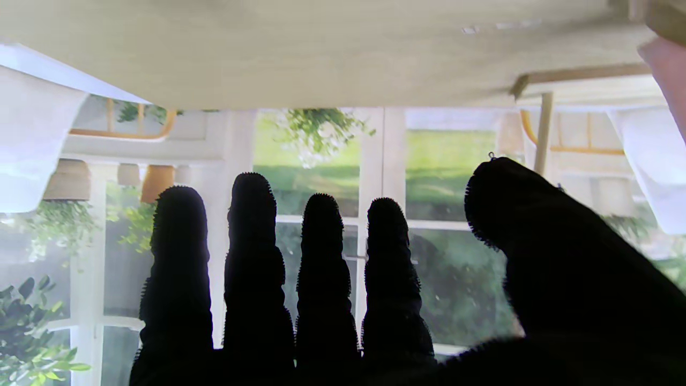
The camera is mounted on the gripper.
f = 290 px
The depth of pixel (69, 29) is 12.4 in.
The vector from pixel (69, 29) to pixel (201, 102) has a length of 9.3 in.
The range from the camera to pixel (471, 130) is 22.0 in.
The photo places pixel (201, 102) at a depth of 21.5 in.
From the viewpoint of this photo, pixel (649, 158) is 20.6 in away.
